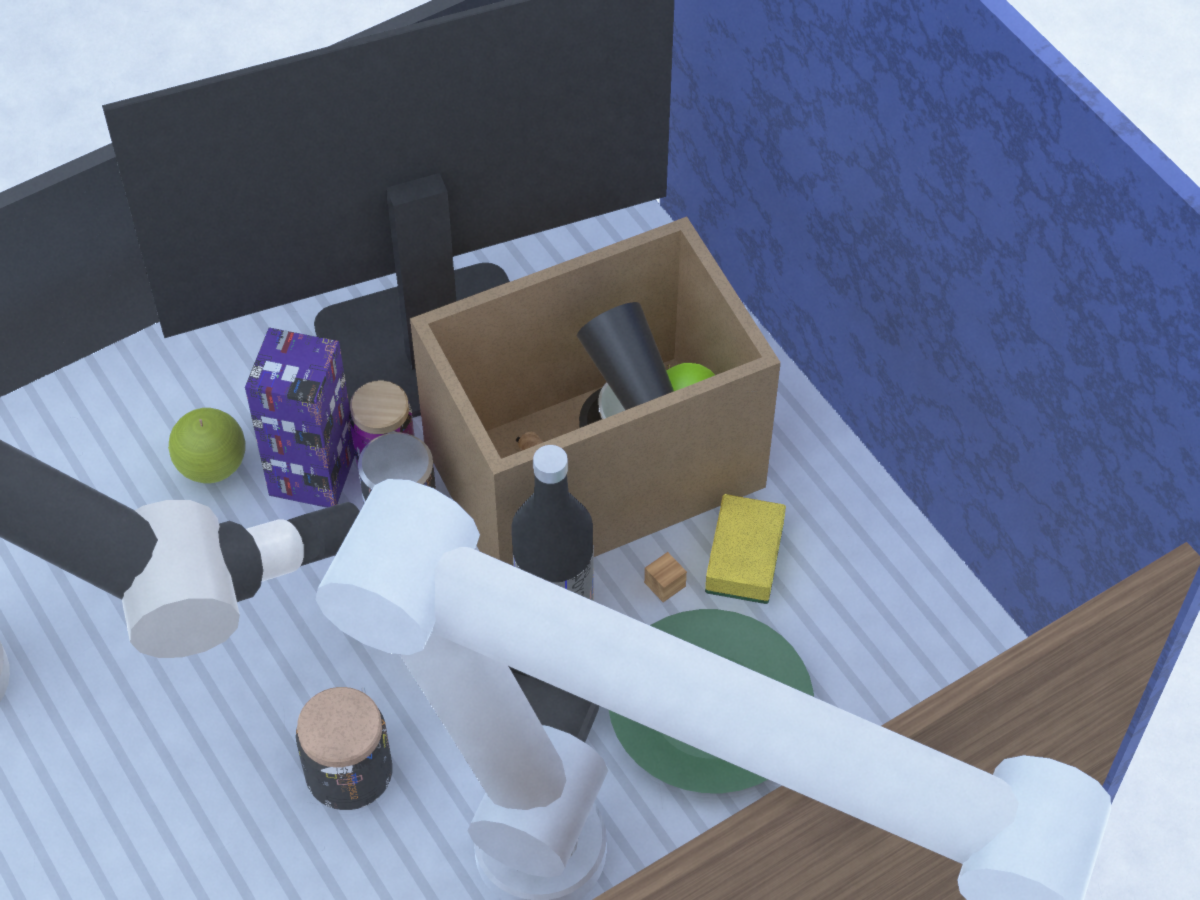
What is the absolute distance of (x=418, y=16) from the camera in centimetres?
244.7

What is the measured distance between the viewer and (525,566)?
206.6 centimetres

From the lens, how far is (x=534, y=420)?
92.64 inches

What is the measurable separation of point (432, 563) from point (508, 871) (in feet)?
1.481

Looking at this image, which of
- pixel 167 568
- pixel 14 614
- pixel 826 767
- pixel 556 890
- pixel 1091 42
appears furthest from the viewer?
pixel 1091 42

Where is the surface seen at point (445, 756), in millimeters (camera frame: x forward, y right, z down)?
(2138, -148, 294)

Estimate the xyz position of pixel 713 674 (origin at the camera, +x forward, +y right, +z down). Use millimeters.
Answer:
(1702, 87, 172)

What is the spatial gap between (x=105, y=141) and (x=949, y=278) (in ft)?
6.414

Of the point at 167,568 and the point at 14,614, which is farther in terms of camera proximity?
the point at 14,614

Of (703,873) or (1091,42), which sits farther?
(1091,42)

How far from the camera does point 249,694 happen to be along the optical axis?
217.4 centimetres

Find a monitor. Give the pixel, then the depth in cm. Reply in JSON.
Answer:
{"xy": [393, 165], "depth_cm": 215.0}

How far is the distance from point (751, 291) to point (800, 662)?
66.8 cm

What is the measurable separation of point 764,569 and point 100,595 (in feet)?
2.187

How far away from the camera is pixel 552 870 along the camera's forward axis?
197.0 cm

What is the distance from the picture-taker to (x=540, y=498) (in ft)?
6.560

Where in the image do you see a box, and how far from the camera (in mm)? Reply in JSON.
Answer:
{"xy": [301, 417], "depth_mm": 2162}

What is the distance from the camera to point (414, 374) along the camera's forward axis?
2377 mm

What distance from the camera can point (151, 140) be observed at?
2008 mm
